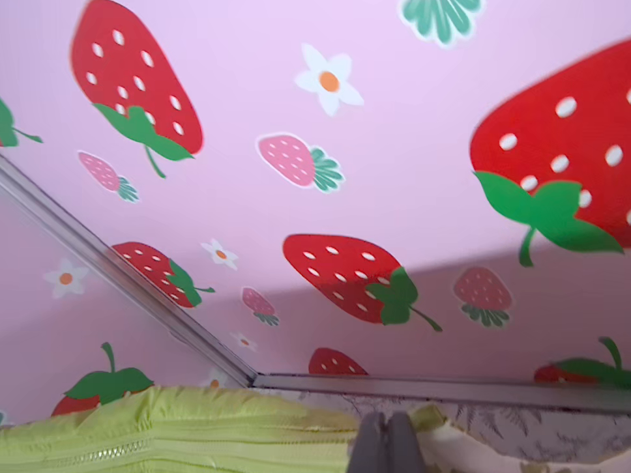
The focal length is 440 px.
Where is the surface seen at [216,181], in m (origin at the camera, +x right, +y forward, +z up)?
(-0.117, 0.559, 0.066)

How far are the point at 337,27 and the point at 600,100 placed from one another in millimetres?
194

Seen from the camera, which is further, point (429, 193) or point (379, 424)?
point (429, 193)

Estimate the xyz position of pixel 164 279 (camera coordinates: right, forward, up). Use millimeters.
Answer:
(-265, 866, -68)

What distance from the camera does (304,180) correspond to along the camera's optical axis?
0.475 m

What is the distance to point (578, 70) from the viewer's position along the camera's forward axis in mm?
251

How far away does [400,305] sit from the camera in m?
0.553

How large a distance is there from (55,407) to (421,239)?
2.239 feet

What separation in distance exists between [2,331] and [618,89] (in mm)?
885

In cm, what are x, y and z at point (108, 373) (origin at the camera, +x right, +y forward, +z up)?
(-35.2, 86.7, -21.9)

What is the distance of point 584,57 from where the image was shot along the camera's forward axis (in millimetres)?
244

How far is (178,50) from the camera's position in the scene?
0.429 meters

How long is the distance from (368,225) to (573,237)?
0.207 m

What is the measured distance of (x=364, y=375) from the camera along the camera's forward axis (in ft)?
2.449

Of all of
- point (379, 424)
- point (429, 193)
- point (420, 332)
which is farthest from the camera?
point (420, 332)

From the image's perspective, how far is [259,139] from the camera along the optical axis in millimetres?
463

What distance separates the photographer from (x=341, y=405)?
0.720m

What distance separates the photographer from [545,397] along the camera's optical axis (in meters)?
0.496

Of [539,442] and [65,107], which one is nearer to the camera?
[539,442]

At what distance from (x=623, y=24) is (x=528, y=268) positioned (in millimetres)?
230

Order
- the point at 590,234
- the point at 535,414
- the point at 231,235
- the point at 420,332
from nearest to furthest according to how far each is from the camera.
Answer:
the point at 590,234 → the point at 535,414 → the point at 420,332 → the point at 231,235

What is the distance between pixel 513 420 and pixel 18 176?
0.826 meters

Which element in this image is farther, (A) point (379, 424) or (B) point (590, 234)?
(B) point (590, 234)
